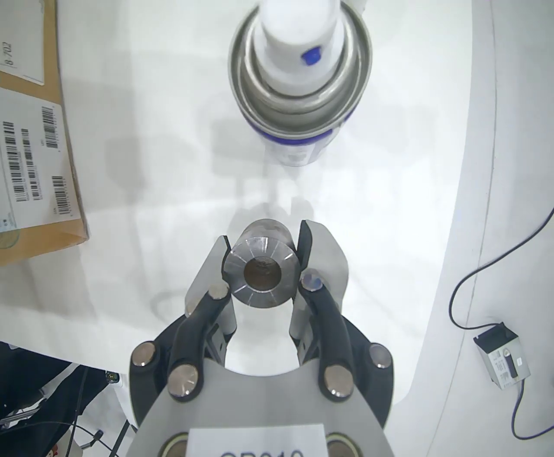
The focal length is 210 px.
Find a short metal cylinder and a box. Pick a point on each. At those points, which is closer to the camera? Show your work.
Short metal cylinder: at (262, 265), depth ~ 9.6 cm
Box: at (41, 213), depth ~ 15.6 cm
Compare the depths: 9.6 < 15.6
Closer: short metal cylinder
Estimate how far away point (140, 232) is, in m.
0.19
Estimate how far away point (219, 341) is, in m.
0.08
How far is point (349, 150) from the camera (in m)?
0.15
